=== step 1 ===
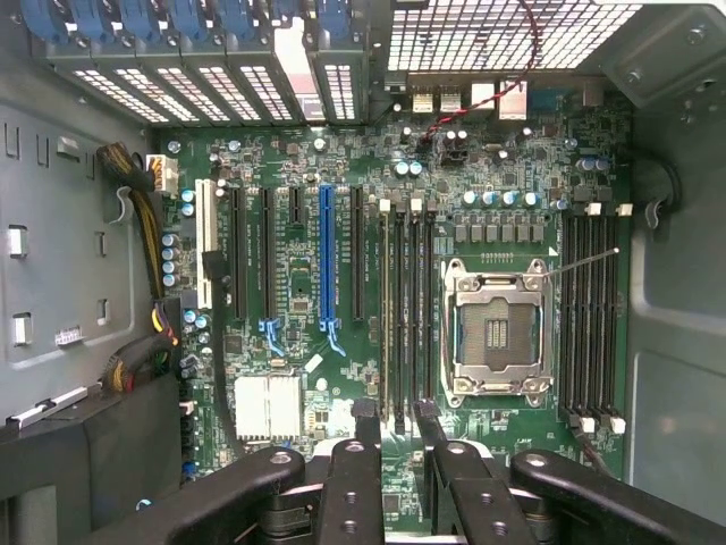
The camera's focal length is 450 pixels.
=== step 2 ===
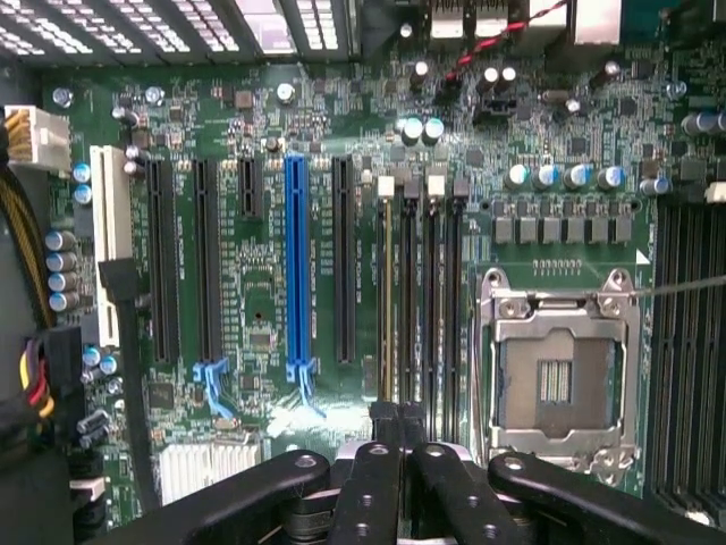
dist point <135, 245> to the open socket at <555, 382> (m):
0.201
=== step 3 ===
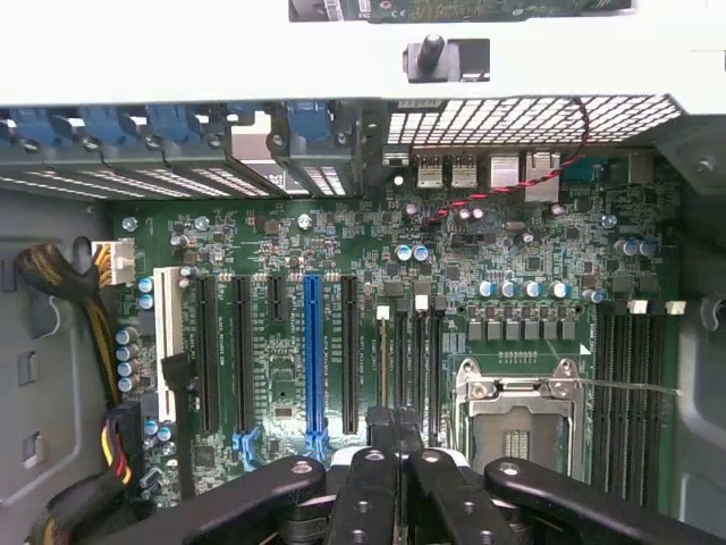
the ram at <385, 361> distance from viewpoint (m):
0.255
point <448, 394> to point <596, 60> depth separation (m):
0.158
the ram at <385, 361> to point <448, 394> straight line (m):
0.041
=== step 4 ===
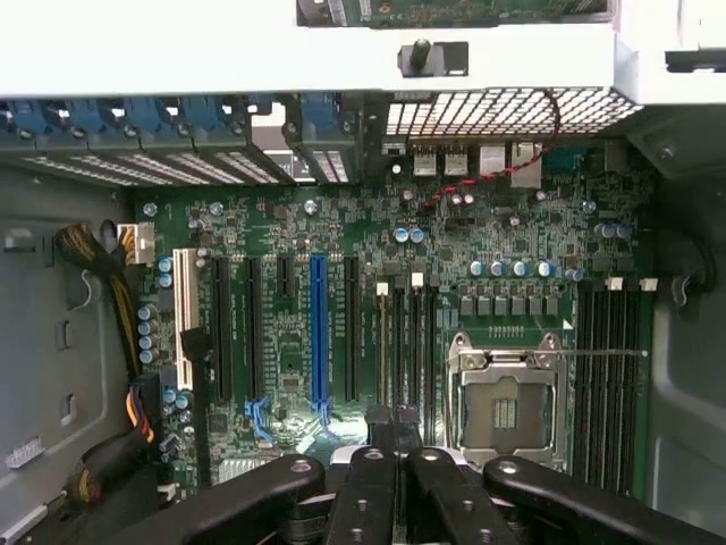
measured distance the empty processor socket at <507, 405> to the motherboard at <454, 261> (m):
0.097
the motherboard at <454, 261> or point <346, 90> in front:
point <346, 90>
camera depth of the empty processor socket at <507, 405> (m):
0.279
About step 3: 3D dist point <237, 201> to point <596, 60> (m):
0.197
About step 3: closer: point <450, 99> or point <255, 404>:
point <450, 99>
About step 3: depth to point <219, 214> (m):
0.254
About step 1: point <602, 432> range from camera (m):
0.311
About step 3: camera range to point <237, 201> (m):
0.253
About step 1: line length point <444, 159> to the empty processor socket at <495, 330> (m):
0.121
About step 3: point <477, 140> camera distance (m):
0.205
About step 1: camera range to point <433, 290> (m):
0.307
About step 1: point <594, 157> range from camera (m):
0.301
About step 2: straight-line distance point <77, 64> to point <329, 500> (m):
0.210
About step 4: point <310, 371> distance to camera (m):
0.283
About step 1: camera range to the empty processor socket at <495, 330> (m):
0.306
